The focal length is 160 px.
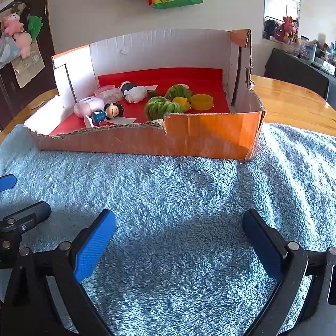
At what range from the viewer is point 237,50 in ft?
0.524

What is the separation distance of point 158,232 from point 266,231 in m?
0.071

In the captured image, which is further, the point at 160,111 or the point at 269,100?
the point at 269,100

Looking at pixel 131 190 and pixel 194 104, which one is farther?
pixel 194 104

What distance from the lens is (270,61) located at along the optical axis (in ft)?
2.721

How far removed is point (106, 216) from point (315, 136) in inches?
10.37

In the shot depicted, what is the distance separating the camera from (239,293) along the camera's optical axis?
72 millimetres

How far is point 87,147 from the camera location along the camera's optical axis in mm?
155

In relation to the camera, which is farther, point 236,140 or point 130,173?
point 130,173

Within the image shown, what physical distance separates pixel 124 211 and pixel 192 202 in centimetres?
5.4

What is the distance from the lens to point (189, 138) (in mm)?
124

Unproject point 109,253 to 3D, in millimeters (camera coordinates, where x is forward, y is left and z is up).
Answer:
(100, 42, -61)

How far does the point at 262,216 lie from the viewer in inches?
4.11

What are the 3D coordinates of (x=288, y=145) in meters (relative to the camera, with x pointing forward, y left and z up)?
(0.151, -0.139, 0.026)

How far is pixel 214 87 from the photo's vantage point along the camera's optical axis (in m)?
0.250

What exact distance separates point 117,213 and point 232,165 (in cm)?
10.7

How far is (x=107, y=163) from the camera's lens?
0.157 meters
